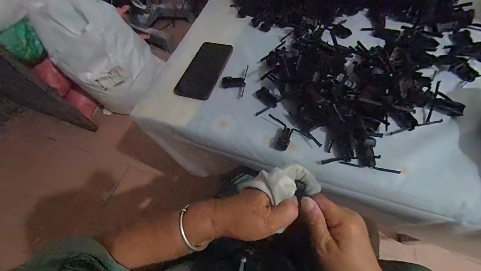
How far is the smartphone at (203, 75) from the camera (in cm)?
46.4
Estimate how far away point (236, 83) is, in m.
0.429
